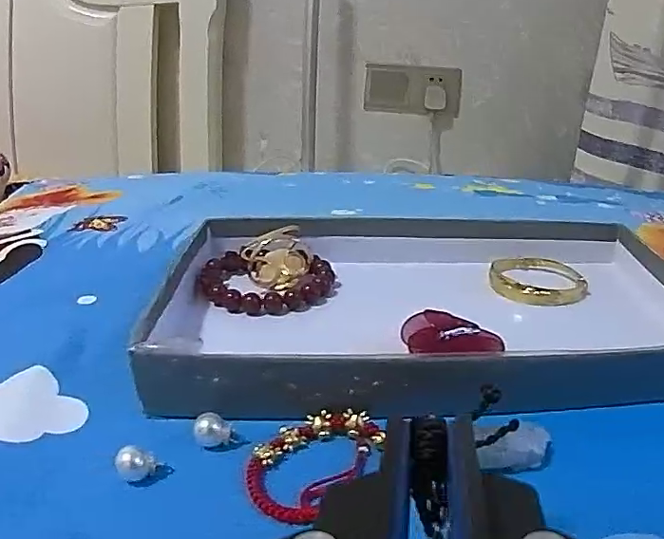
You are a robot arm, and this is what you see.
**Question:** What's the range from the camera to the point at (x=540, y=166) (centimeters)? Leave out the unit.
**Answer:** 107.0

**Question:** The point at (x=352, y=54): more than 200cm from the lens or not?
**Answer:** no

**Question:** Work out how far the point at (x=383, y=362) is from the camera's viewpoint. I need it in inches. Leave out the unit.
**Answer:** 8.8

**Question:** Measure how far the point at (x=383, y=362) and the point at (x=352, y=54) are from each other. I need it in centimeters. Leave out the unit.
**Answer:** 89.4

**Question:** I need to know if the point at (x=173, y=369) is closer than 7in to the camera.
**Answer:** no

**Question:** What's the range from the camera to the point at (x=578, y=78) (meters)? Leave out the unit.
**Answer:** 1.002

